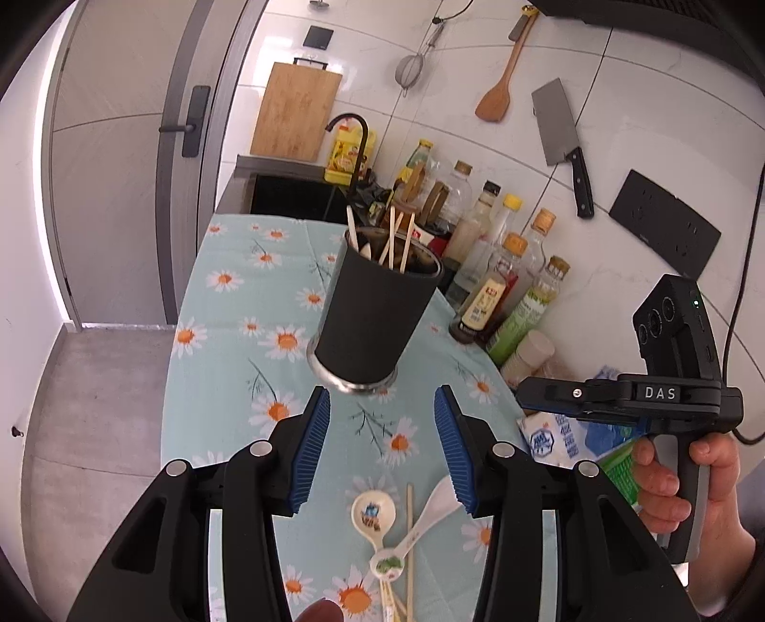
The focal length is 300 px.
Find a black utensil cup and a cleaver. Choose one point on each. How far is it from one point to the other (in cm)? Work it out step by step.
Black utensil cup: pixel (376, 305), depth: about 27.1 cm
Cleaver: pixel (559, 137), depth: about 37.3 cm
Offset in the image plane: about 43.5 cm
Depth offset = 37.3 - 27.1 = 10.2 cm
Distance = sqrt(offset in the image plane^2 + depth offset^2) = sqrt(43.5^2 + 10.2^2) = 44.7 cm
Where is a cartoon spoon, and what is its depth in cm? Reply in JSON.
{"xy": [386, 564], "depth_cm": 18.3}
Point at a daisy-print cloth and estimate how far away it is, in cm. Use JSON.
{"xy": [240, 374], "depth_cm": 30.0}
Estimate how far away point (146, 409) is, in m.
0.913
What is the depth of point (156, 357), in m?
1.112
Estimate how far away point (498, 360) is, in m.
0.462
